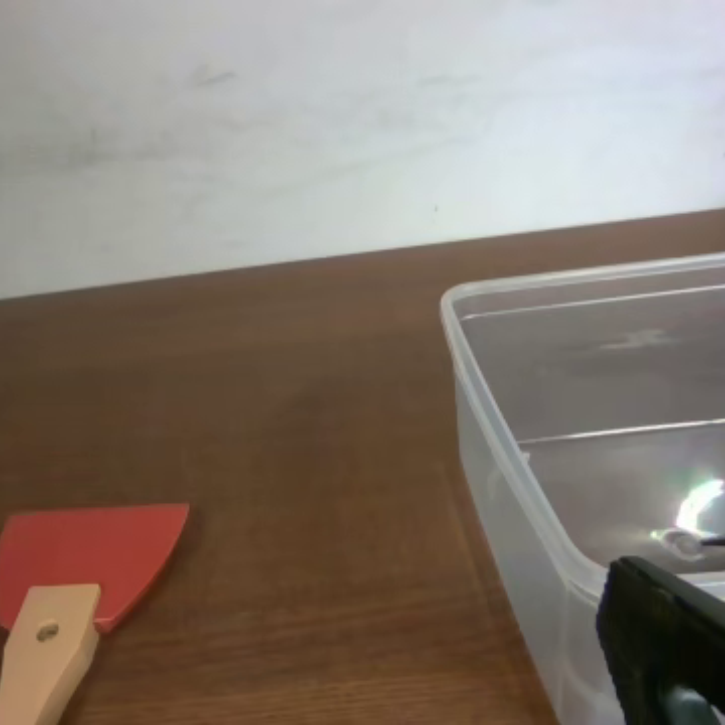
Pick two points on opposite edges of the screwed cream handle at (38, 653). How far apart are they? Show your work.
Physical span ≈ 3.6 cm
Opposite edges: (5, 647), (90, 663)
Apparent span = sqrt((90 - 5)^2 + (663 - 647)^2) = 86 px
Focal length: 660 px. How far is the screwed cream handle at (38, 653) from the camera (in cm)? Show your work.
Distance from the camera = focal length * physical span / apparent span = 660 * 3.6 / 86 = 27.6 cm
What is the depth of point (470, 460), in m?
0.314
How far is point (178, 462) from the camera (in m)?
0.389
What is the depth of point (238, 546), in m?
0.328
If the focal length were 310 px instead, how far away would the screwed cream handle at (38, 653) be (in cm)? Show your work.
Distance from the camera = focal length * physical span / apparent span = 310 * 3.6 / 86 = 13.0 cm
